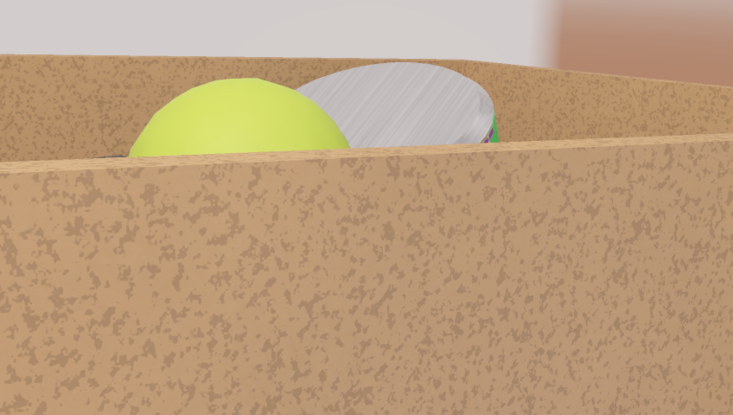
> Between the point at (449,290) and the point at (395,143), what's the distance (centimeters)? Digits only.
20.2
> Depth to the point at (553,271), please. Use centimeters. Digits only.
24.3
> Checking: how far is the point at (27,386) from the point at (553,271) (centimeters)? Digits only.
10.1
> What is the depth value of the point at (149,258) (centimeters)? Digits only.
19.2
> What is the Euclidean distance between the point at (149,258) and the point at (652,87) (centimeters)? Digits only.
31.5
> distance camera the point at (395,143)
Use centimeters. Digits only.
42.7
> I'd like the distance from the camera to the point at (328,100). Use centimeters. Digits only.
46.0
> Where along the depth axis is the point at (27,386), counting from the camera (centimeters)? Digits only.
18.3
